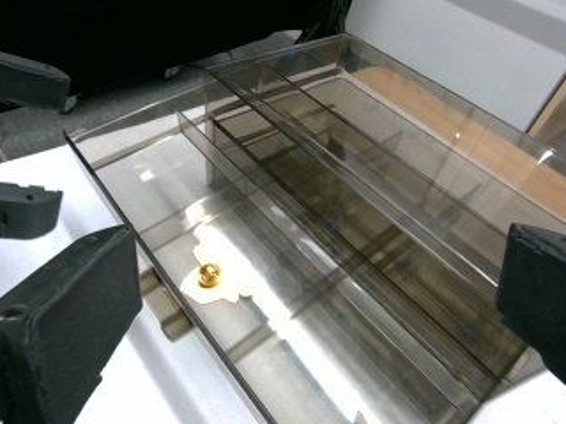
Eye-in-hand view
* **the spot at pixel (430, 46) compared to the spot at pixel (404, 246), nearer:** The spot at pixel (404, 246).
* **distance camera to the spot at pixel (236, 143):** 25.2 cm.
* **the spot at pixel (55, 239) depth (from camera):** 27.2 cm.
